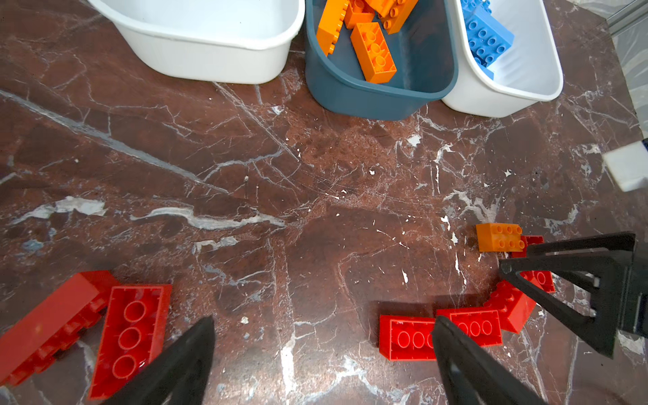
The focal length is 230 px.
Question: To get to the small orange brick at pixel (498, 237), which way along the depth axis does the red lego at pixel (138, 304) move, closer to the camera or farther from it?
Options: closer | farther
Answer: farther

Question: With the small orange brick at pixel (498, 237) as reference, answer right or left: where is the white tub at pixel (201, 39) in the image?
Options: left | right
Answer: left

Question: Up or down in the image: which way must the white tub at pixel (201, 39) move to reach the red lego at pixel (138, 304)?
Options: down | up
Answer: down

